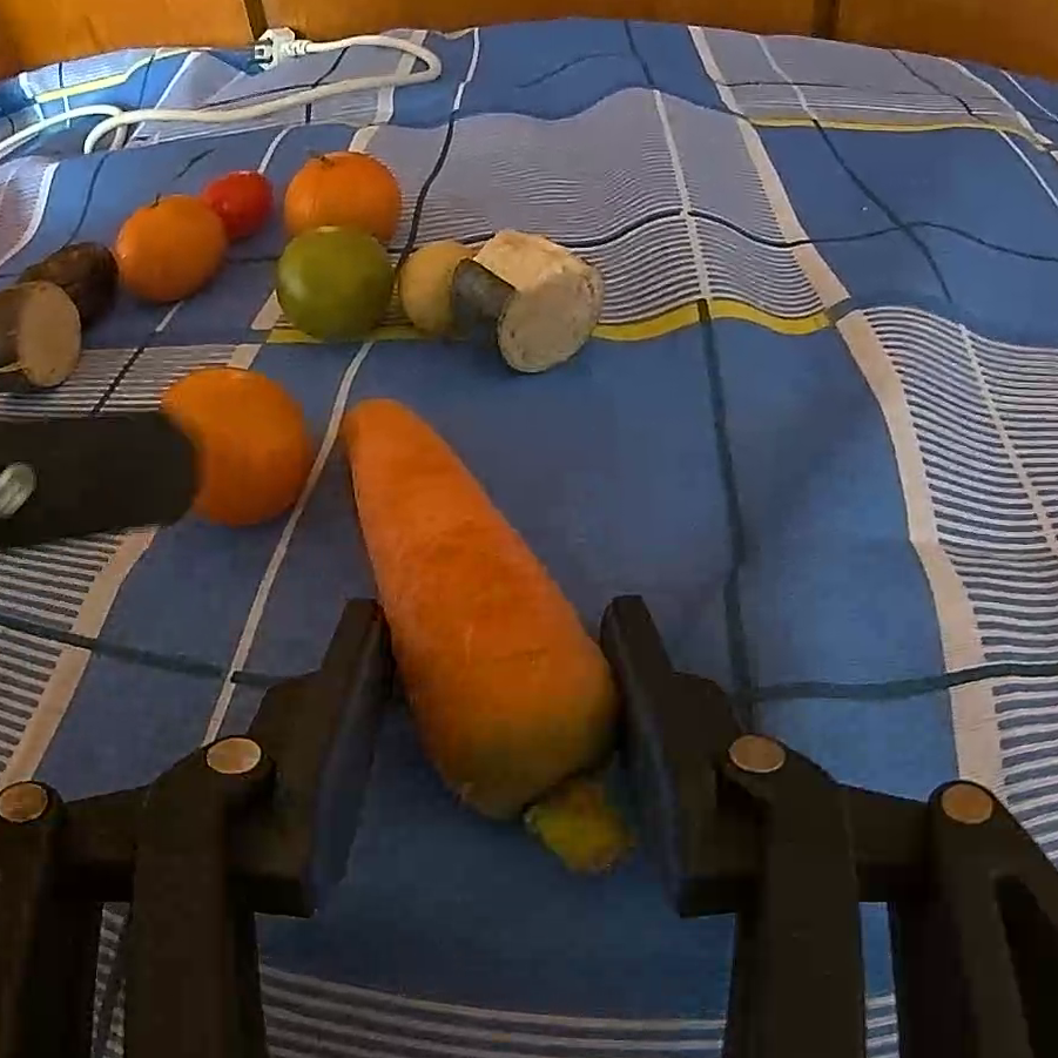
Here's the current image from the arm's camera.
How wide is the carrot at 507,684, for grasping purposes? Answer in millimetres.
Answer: 25 millimetres.
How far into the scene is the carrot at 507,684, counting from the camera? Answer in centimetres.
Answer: 9.3 centimetres.
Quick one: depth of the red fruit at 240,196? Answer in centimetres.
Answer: 24.6 centimetres.
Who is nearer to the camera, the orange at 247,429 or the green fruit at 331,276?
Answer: The orange.
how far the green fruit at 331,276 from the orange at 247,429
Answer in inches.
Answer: 2.5 inches.
